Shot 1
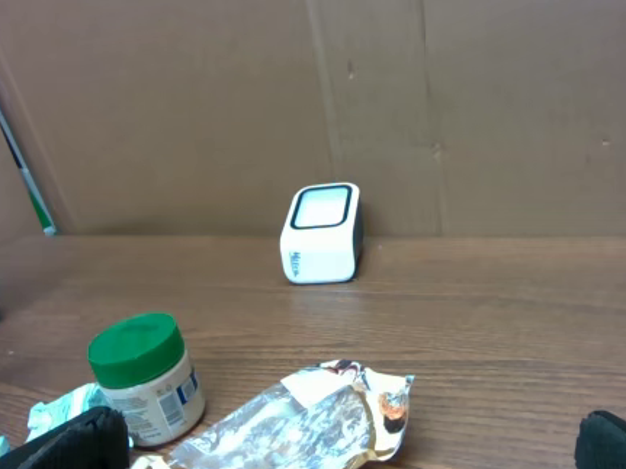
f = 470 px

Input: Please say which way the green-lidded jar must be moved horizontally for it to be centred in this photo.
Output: right
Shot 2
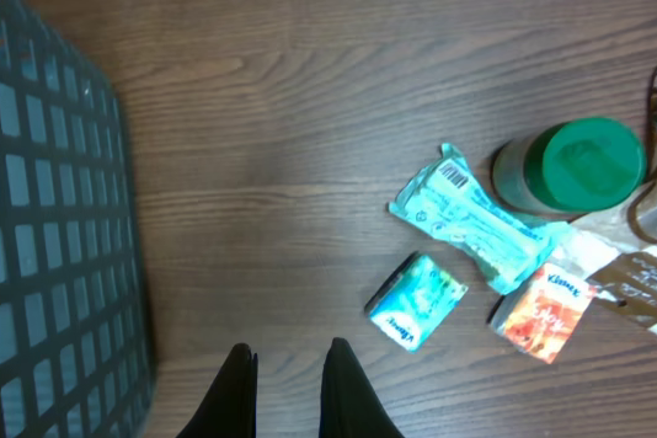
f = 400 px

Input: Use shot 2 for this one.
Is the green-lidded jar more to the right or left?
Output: right
